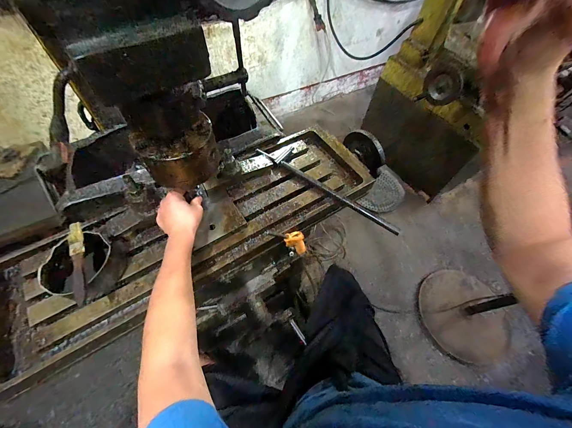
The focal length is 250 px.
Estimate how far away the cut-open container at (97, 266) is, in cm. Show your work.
Opposite edges: (38, 268), (126, 268)
Physical size across the view ≈ 15.7 cm
Size in the image = 126 - 38 = 88 px
Depth = focal length * physical size / size in the image = 250 * 15.7 / 88 = 44.6 cm
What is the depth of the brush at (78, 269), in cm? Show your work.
Opposite edges: (74, 223), (81, 306)
Physical size across the view ≈ 14.1 cm
Size in the image = sqrt((81 - 74)^2 + (306 - 223)^2) = 83 px
Depth = focal length * physical size / size in the image = 250 * 14.1 / 83 = 42.5 cm
